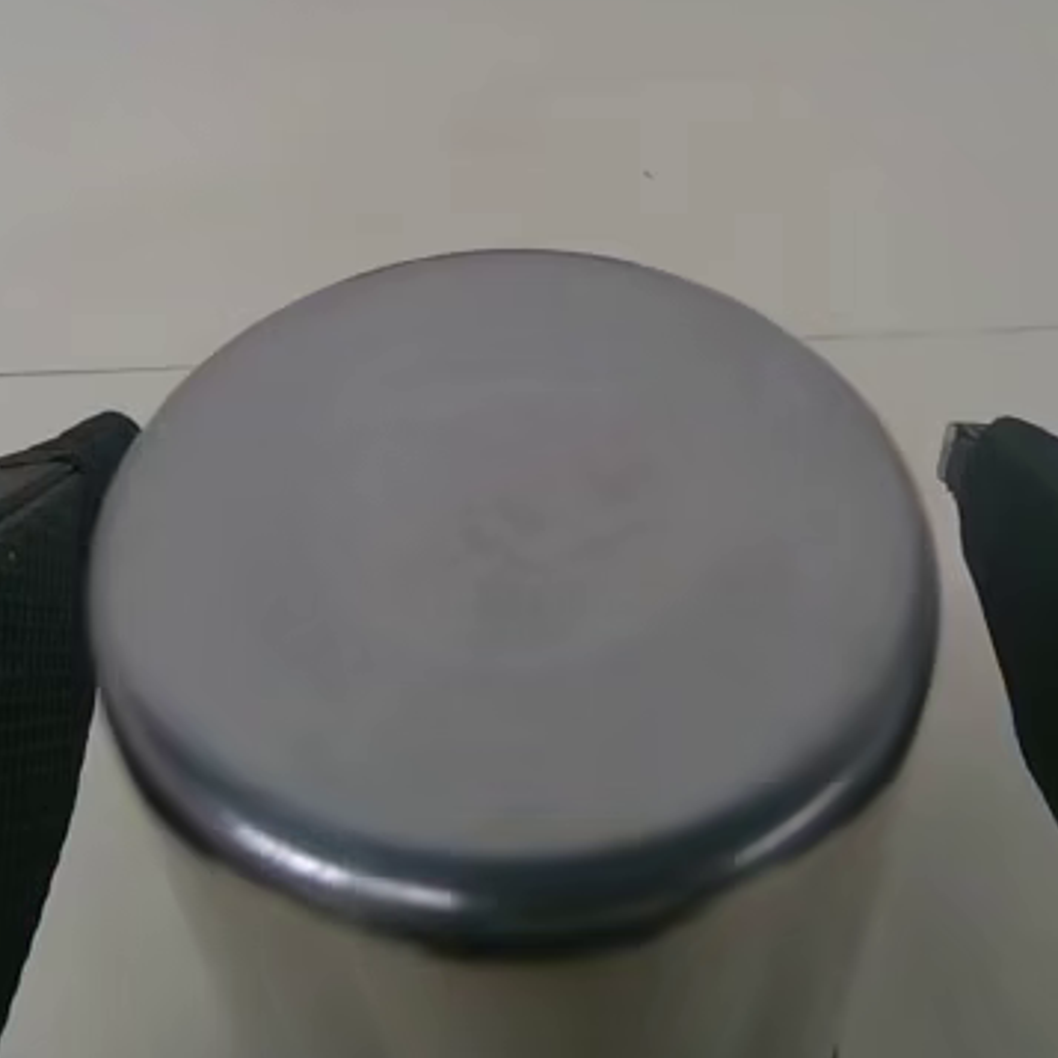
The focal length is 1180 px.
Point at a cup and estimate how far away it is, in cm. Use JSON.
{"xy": [511, 626], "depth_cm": 6.2}
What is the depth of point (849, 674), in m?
0.067
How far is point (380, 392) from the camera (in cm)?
7.1
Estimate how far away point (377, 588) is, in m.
0.064
